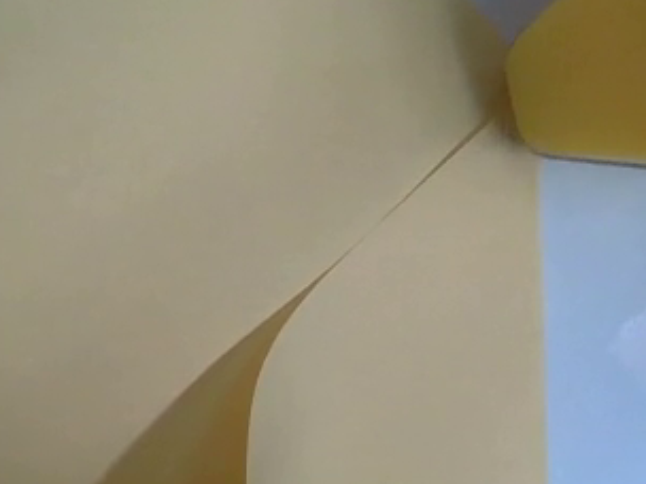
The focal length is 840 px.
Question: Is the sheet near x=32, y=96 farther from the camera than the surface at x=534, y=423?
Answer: No.

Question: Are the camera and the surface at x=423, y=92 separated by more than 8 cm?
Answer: Yes.

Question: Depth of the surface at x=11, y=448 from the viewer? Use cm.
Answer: 8.6 cm.

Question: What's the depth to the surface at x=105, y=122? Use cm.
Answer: 9.8 cm.

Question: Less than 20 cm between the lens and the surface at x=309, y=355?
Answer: Yes.

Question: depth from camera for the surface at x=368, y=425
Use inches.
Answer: 4.1 in.

